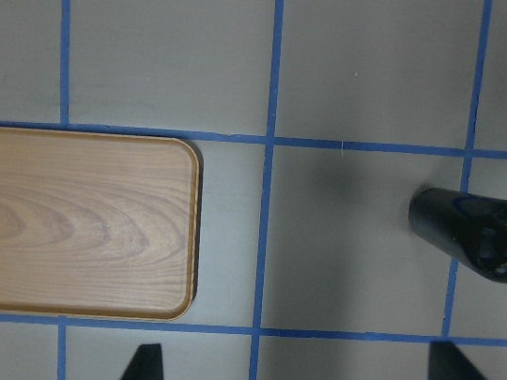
gripper advance to level with the tray @ (78, 222): 36 centimeters
the tray @ (78, 222) L-R distance from jaws: left by 23 centimeters
